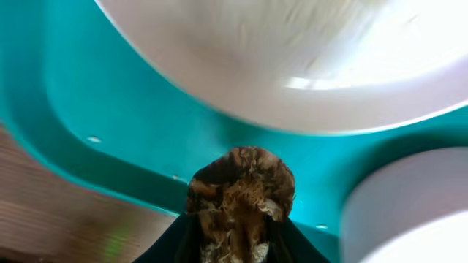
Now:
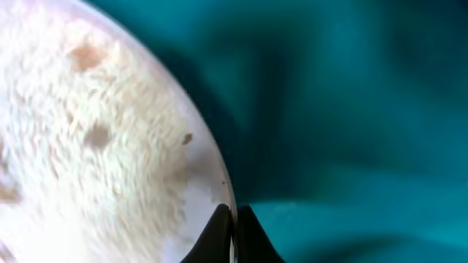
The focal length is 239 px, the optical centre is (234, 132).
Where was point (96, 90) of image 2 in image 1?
out of view
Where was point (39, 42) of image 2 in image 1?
out of view
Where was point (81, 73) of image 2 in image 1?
out of view
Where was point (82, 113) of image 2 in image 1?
out of view
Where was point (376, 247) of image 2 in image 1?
out of view
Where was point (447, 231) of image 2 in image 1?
out of view
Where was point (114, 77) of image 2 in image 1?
out of view
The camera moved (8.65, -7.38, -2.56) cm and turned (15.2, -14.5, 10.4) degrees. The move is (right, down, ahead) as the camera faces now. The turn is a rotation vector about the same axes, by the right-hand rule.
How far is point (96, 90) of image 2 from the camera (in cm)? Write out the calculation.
In image 1: out of view, so can't triangulate
Depth ≈ 9.8 cm
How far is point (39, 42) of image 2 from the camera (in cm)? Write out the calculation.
In image 1: out of view, so can't triangulate
Depth ≈ 9.6 cm
